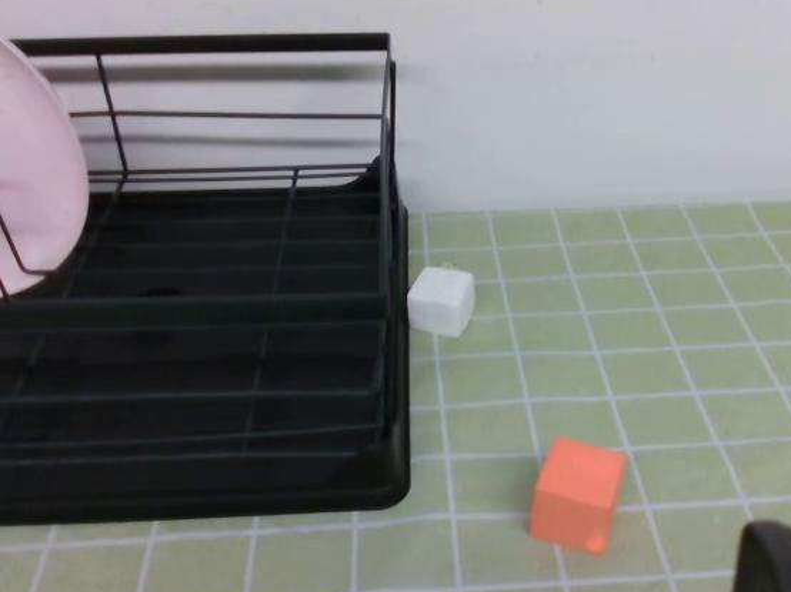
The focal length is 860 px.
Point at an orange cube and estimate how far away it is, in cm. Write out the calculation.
Position in the image: (577, 494)
Edges: (563, 545), (589, 444)
Apparent size = sqrt((589 - 563)^2 + (545 - 444)^2) = 104 px
Physical size ≈ 4.8 cm
Distance = focal length * physical size / apparent size = 860 * 4.8 / 104 = 39.7 cm
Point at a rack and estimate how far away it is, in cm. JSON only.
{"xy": [214, 46], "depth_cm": 56.0}
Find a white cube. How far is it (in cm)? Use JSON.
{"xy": [440, 300], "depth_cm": 50.6}
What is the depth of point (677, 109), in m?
0.629
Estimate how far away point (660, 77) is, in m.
0.614
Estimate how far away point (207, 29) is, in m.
0.576
